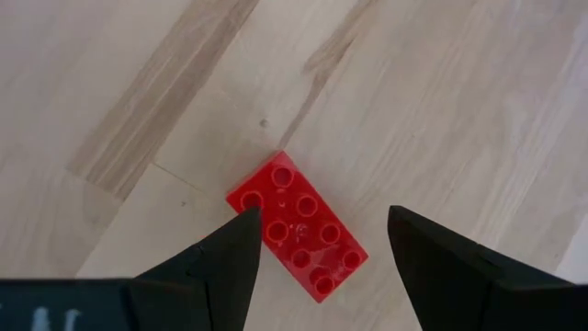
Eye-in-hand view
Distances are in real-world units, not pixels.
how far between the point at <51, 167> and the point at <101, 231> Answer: 3.3 cm
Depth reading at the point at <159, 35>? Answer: 13.2 cm
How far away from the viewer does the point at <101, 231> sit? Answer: 12.9 cm
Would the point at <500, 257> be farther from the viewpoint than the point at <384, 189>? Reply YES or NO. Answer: NO
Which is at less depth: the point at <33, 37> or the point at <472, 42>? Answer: the point at <33, 37>
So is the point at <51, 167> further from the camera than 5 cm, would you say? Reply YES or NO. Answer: YES
